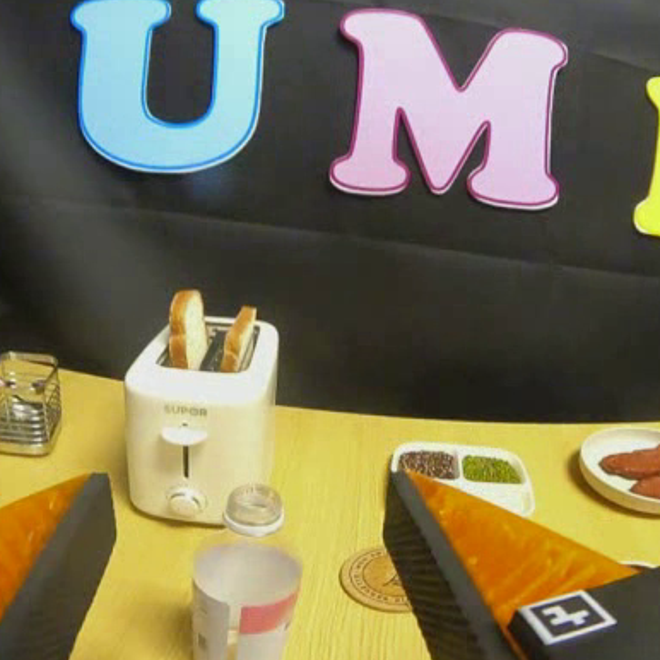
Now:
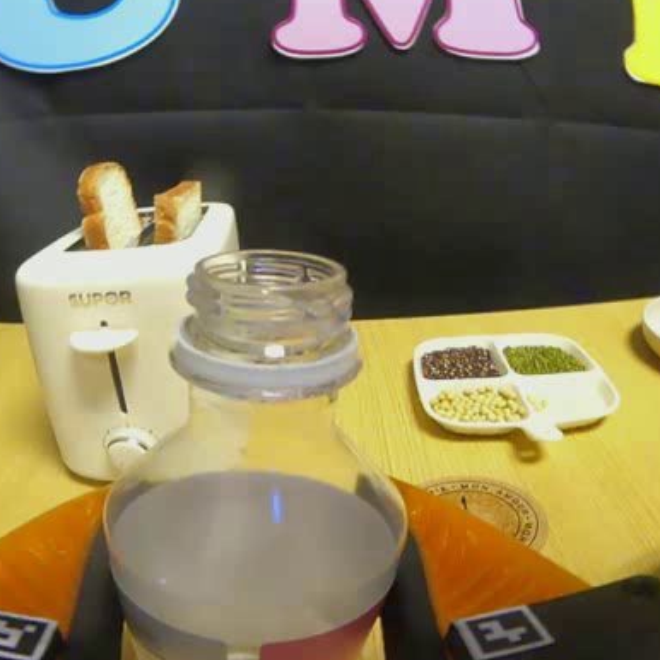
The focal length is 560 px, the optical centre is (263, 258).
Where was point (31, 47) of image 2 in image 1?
[125, 143]
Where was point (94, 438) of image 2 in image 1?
[161, 491]
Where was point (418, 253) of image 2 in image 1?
[423, 364]
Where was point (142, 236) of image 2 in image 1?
[210, 355]
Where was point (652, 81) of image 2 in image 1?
[656, 232]
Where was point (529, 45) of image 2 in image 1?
[549, 197]
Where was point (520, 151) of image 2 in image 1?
[522, 286]
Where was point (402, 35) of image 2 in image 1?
[440, 181]
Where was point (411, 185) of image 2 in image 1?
[423, 306]
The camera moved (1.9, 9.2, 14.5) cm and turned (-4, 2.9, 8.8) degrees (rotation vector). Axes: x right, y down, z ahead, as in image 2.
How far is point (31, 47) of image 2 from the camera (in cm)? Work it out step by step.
Match in image 1: (125, 143)
Lens distortion: too large to triangulate
Depth ≈ 59.5 cm
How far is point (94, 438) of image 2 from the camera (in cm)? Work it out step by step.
Match in image 1: (161, 491)
Lens distortion: too large to triangulate
Depth ≈ 30.3 cm
